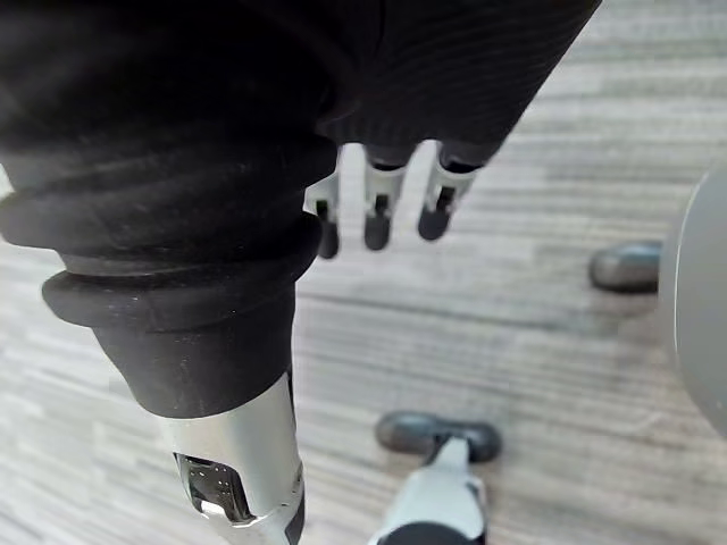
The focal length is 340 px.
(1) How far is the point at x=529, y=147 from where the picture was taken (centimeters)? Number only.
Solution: 52.4
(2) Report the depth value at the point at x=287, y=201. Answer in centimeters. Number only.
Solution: 6.2
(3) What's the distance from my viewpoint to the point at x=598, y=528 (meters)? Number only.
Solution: 0.492
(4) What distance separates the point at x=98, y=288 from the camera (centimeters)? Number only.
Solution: 5.4
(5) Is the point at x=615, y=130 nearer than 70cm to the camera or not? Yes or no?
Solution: Yes.
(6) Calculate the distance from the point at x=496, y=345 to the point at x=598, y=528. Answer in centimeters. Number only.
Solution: 29.5
